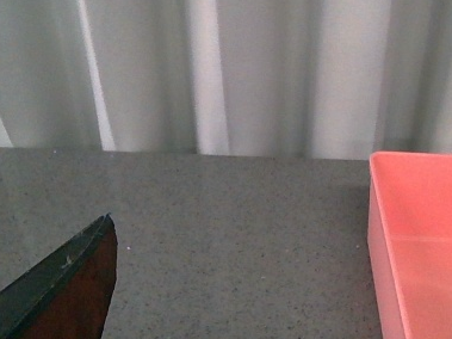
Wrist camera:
Question: How far is the pink bin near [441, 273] from where the picture was taken?
Answer: 47.2 cm

Question: Shift the hand to face the pink bin: how much over and up or down?
Answer: 16.6 cm to the right, 29.5 cm down

